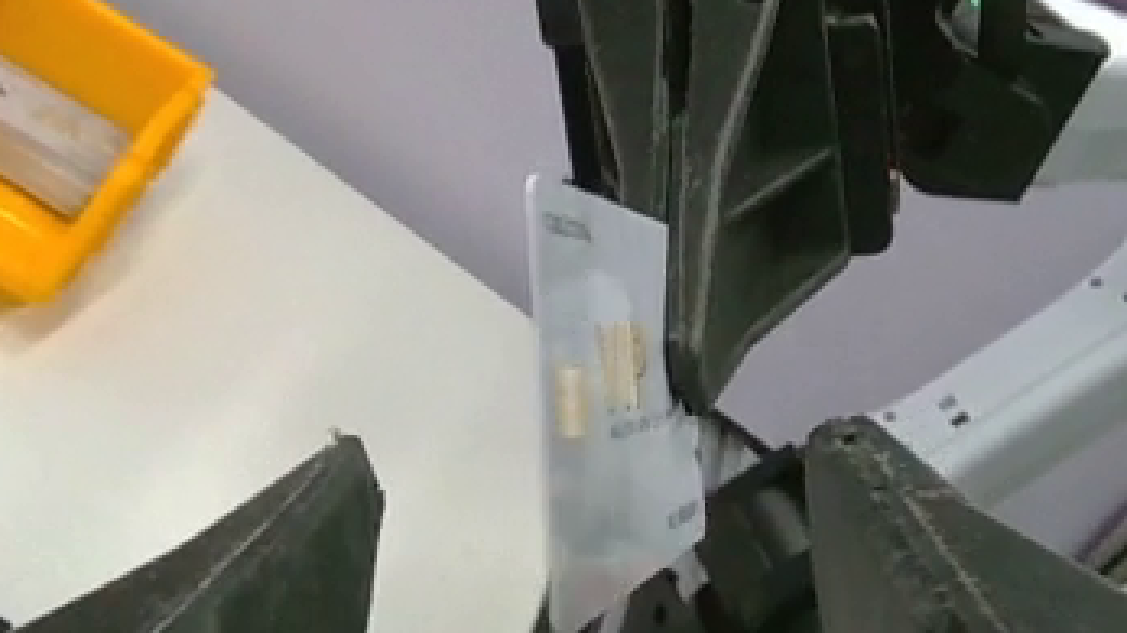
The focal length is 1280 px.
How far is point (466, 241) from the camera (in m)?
0.882
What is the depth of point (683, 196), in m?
0.217
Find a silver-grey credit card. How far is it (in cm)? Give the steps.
Pixel: (602, 384)
Endpoints: (607, 198), (629, 591)
Size in the image = √((629 − 607)² + (591 − 198)²) = 394 px
True size ≈ 5.5 cm
Depth = focal length × true size ÷ size in the image = 1280 × 5.5 ÷ 394 = 17.9 cm
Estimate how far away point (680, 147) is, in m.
0.224
